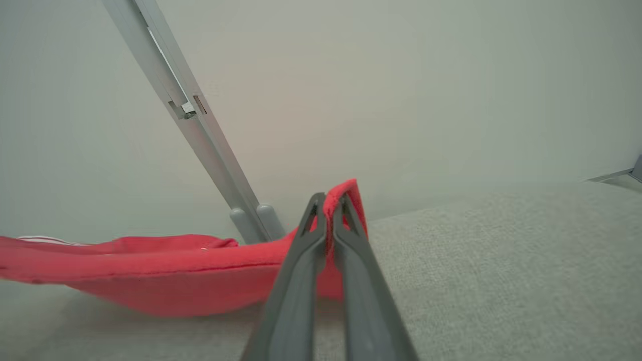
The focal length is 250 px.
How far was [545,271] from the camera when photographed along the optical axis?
0.648 feet

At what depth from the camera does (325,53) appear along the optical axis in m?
0.41

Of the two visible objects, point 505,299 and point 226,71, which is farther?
point 226,71

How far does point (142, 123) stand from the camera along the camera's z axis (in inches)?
18.27

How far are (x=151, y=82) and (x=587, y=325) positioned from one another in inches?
24.16

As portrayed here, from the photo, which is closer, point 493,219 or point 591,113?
point 493,219

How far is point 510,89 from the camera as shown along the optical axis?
0.46 meters

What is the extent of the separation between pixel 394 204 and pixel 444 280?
1.263 feet

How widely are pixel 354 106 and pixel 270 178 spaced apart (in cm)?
23.2

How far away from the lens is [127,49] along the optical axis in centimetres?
39.7

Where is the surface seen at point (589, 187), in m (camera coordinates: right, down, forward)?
(0.297, 0.009, 0.267)

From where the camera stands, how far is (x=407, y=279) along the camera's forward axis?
0.22m

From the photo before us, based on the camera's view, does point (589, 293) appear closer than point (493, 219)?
Yes

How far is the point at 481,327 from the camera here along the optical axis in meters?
0.18

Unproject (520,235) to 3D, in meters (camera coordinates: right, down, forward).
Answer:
(0.187, 0.054, 0.231)

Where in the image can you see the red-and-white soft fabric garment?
[165,271]

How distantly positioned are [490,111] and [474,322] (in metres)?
0.44

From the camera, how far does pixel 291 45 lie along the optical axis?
0.40m
